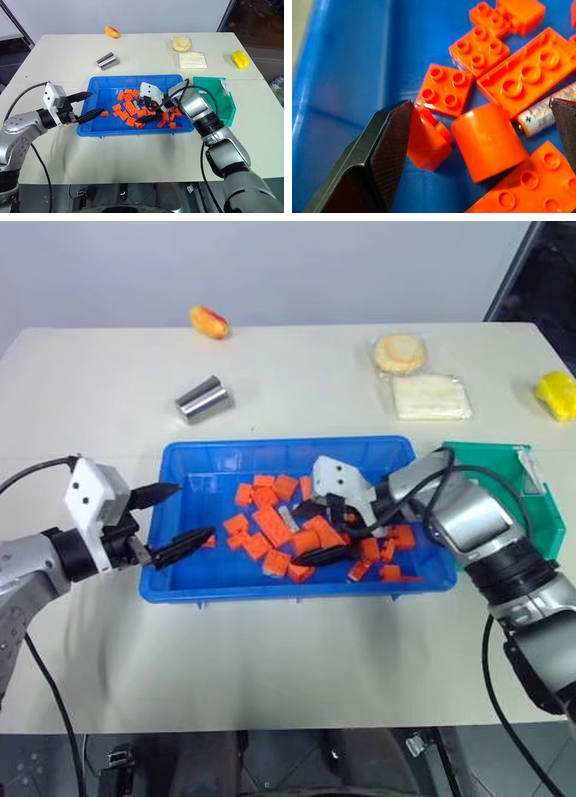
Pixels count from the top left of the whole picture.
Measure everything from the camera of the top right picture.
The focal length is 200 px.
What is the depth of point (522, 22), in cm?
14.3
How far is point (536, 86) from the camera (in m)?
0.122
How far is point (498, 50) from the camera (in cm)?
13.2
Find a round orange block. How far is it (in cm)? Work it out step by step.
Pixel: (489, 142)
Opposite edges: (472, 110), (502, 171)
Span in pixels = √((502 - 472)² + (171 - 110)²) = 68 px
Physical span ≈ 3.2 cm
Depth = focal length × physical span / span in pixels = 200 × 3.2 / 68 = 9.4 cm
